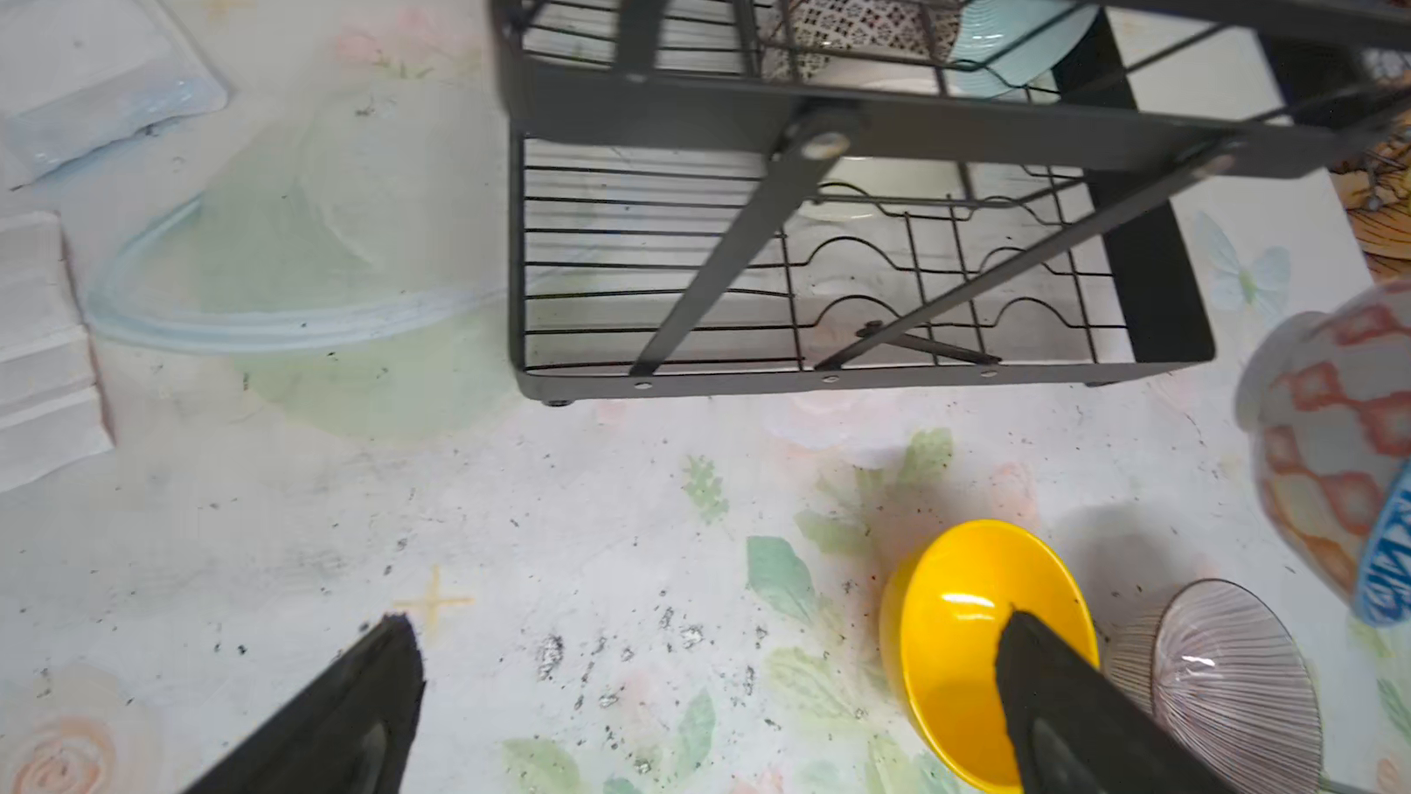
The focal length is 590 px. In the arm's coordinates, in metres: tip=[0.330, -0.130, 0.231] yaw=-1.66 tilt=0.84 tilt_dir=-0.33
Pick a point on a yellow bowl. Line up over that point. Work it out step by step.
Yellow bowl: at (986, 570)
Where the gripper would land: (595, 578)
Offset right in the picture ≈ 0.205 m
Offset up in the picture ≈ 0.001 m
Picture right, in the arm's axes = (cos(yaw), sin(yaw)) = (cos(-1.66), sin(-1.66)) = (-0.089, -0.996)
Picture up, in the arm's axes = (-sin(yaw), cos(yaw)) = (0.996, -0.089)
Move = offset right × picture right + offset up × picture up = 0.205 × (-0.089, -0.996) + 0.001 × (0.996, -0.089) = (-0.017, -0.204) m
Goal = tip + move = (0.330, -0.130) + (-0.017, -0.204) = (0.313, -0.334) m
Distance to move = √((-0.017)² + (-0.204)²) = 0.205 m
Lined up before the move (within 0.02 m)? 0.205 ≥ 0.02, so no
